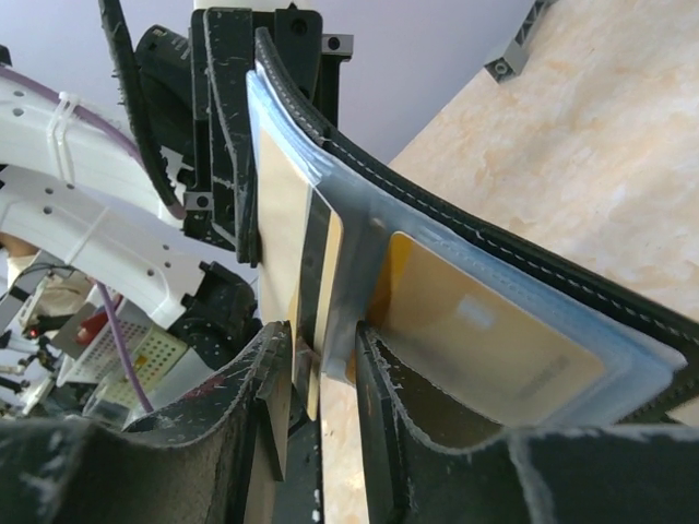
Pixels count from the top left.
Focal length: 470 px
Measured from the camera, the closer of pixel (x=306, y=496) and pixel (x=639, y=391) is pixel (x=639, y=391).
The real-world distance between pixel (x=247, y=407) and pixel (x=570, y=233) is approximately 319 mm.
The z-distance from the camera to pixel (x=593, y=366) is 106 mm.
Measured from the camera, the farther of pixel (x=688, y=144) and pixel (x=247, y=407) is pixel (x=688, y=144).
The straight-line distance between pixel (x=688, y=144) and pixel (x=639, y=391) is 277 mm.
